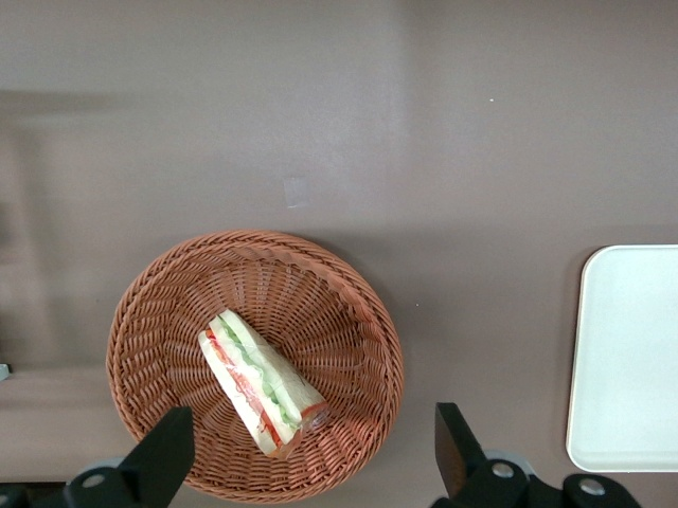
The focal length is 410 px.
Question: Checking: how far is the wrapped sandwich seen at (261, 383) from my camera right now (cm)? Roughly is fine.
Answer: 37

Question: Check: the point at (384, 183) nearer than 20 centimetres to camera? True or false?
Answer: False

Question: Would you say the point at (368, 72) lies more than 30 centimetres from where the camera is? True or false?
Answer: True

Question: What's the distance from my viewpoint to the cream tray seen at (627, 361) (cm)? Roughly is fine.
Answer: 45

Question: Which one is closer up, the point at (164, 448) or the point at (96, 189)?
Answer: point at (164, 448)

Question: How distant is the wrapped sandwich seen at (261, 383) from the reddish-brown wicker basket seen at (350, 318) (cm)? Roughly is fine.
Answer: 12

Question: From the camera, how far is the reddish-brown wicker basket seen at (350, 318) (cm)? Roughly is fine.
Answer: 44

